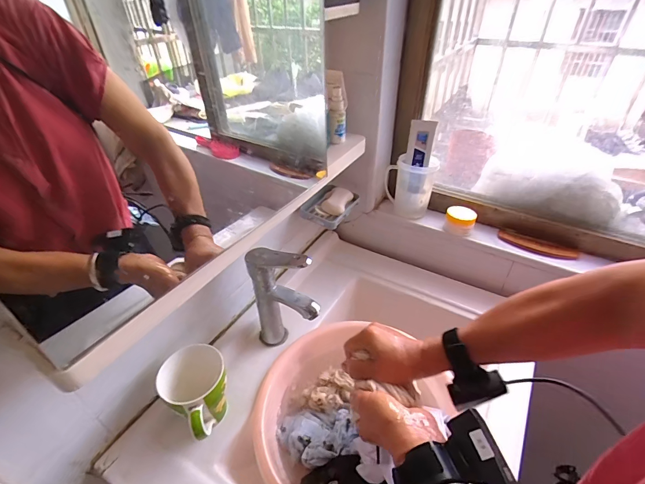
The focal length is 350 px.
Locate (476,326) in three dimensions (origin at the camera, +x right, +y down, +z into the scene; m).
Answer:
(0.183, 0.101, 0.410)

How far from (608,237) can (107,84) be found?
3.166ft

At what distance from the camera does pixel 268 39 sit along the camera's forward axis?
1650 millimetres

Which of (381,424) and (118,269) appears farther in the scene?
(118,269)

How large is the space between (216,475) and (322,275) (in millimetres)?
419

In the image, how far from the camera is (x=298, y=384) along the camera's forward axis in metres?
0.623

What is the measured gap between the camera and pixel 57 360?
0.585 m

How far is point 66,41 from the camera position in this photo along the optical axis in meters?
0.567

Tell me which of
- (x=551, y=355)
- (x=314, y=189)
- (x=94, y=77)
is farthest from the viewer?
(x=94, y=77)

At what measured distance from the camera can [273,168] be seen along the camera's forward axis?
3.221 ft

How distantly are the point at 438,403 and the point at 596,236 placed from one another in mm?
435

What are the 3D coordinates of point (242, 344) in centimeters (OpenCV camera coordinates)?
(-14.5, 18.5, 62.4)

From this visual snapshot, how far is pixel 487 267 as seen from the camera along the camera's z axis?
2.277ft

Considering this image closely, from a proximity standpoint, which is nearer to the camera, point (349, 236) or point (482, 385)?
point (482, 385)

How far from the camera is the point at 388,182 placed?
76.6 centimetres

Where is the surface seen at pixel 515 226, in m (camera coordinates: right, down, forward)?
(0.398, -0.032, 0.713)

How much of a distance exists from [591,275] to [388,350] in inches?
9.36

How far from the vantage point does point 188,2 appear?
92.9 cm

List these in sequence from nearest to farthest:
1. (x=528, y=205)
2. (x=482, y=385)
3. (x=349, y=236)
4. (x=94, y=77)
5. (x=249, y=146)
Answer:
(x=482, y=385) < (x=94, y=77) < (x=528, y=205) < (x=349, y=236) < (x=249, y=146)

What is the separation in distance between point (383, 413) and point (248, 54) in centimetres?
170.0

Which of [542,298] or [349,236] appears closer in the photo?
[542,298]

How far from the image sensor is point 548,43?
3.404ft

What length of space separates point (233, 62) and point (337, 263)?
143.8 cm
